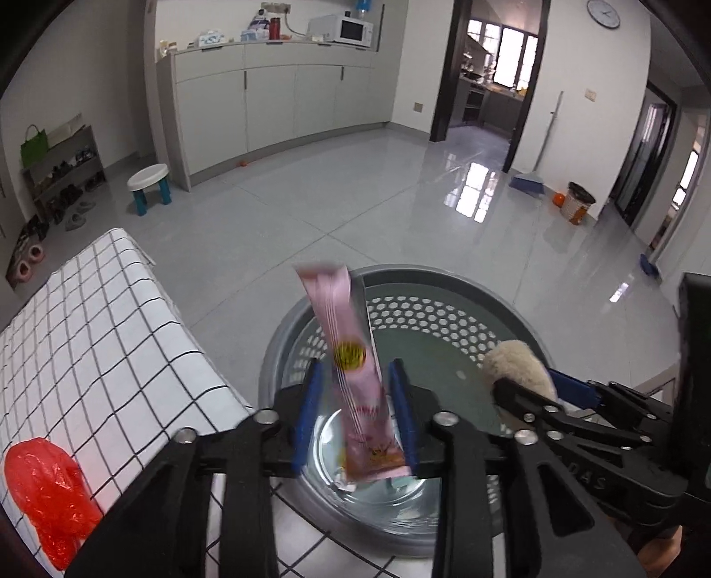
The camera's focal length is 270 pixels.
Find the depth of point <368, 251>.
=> I'd say 1.016 m.
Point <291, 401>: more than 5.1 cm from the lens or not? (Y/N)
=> Y
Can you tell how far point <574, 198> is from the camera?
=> Somewhere near 1.416 m.
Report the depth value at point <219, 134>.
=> It's about 1.191 m away.
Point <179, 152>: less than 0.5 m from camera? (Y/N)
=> N
